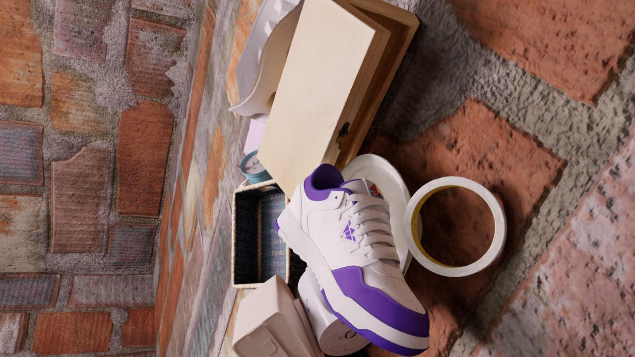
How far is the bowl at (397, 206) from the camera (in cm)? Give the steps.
Endpoints: (348, 162), (410, 263)
True size ≈ 14.3 cm
Apparent size = √((410 - 348)² + (263 - 162)²) = 119 px
Focal length ≈ 460 px
Depth = focal length · true size / apparent size = 460 · 14.3 / 119 = 55.3 cm
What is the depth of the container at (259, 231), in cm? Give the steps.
Endpoints: (255, 183), (254, 288)
True size ≈ 19.1 cm
Apparent size = √((255 - 254)² + (288 - 183)²) = 105 px
Depth = focal length · true size / apparent size = 460 · 19.1 / 105 = 83.7 cm
